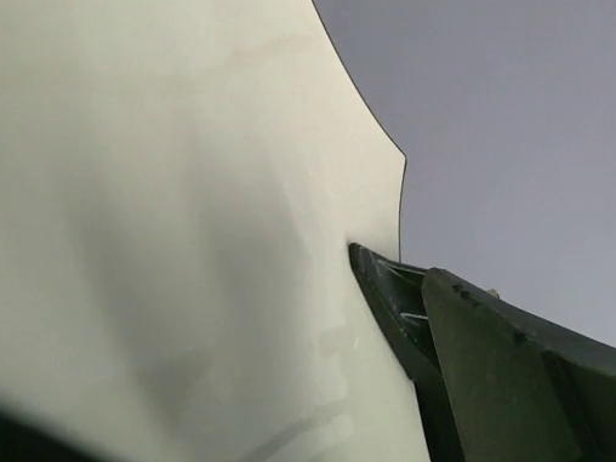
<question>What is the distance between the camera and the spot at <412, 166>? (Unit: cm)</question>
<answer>Maybe 76.4 cm.</answer>
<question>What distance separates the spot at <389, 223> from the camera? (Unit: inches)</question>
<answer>10.1 in, roughly.</answer>
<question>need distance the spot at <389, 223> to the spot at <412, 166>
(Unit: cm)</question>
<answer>Looks like 53.1 cm.</answer>
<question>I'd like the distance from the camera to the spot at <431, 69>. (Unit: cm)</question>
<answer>I'd say 72.2 cm.</answer>
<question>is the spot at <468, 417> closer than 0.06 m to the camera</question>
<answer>No.</answer>
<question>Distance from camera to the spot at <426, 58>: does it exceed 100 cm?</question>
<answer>No.</answer>
